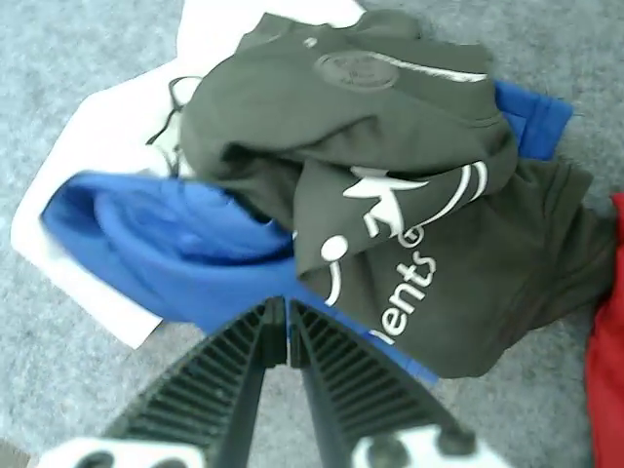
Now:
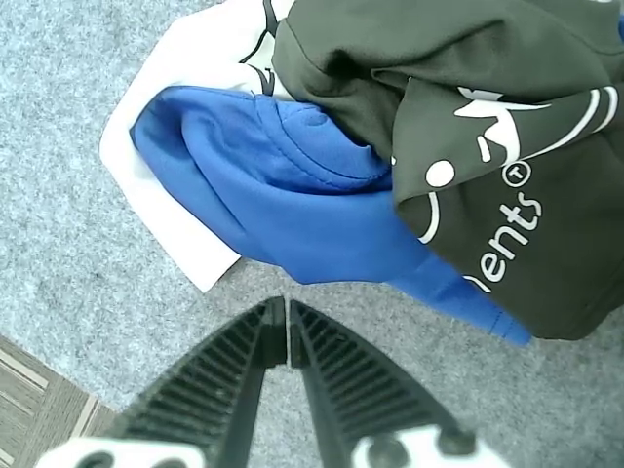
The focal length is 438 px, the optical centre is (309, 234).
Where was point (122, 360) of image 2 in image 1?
[58, 416]
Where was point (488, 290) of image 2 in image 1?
[392, 341]
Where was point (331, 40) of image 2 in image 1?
[226, 134]
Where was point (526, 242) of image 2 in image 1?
[422, 296]
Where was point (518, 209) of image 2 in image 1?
[413, 267]
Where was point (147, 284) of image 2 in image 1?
[80, 339]
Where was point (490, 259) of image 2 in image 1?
[392, 315]
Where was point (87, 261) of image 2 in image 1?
[16, 320]
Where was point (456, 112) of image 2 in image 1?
[345, 192]
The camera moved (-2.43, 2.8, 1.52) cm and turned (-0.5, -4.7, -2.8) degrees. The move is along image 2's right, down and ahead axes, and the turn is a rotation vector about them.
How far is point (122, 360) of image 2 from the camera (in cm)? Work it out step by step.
Same point in image 1: (58, 416)
Lens distortion: small
Without the rotation = (58, 416) rotated by (0.5, 4.7, 2.8) degrees = (96, 393)
Shift in y = 393 - 360 = 33 px
Pixels from centre = 393 - 234 = 159 px
Depth = (focal length × move down - pixels from centre × move ahead) / shift = (438 × 2.8 - 159 × 1.52) / 33 = (1226.4 - 241.68) / 33 = 984.72 / 33 = 29.8 cm
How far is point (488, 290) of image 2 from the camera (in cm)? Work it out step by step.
Same point in image 1: (392, 341)
Lens distortion: small
Without the rotation = (392, 341) rotated by (0.5, 4.7, 2.8) degrees = (424, 344)
Shift in x = 424 - 488 = -64 px
Pixels from centre = 424 - 309 = 115 px
Depth = (focal length × move right - pixels from centre × move ahead) / shift = (438 × (-2.43) - 115 × 1.52) / (-64) = (-1064.34 - 174.8) / (-64) = -1239.14 / (-64) = 19.4 cm
